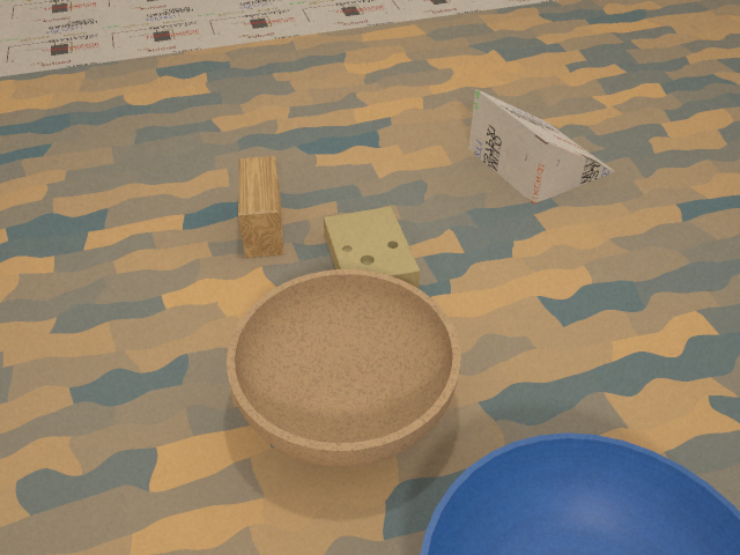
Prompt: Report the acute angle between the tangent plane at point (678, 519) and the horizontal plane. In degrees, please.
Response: around 52 deg

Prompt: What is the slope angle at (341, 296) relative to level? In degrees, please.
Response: around 70 deg

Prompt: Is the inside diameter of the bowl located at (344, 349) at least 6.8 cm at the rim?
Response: yes

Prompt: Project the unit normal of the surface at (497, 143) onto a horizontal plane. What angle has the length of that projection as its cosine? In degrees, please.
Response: around 0 deg

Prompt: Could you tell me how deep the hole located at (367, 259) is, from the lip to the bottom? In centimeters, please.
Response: around 0.5 cm

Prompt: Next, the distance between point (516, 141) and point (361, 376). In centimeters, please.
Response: around 22.2 cm

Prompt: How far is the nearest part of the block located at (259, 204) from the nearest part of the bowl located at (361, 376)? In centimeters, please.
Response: around 6.8 cm

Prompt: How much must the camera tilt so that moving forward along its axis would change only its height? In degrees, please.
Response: around 46 deg

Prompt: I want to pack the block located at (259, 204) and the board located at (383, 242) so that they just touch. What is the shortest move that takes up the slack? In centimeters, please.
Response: around 3.0 cm

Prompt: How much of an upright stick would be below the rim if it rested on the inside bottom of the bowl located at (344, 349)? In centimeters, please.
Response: around 4.2 cm

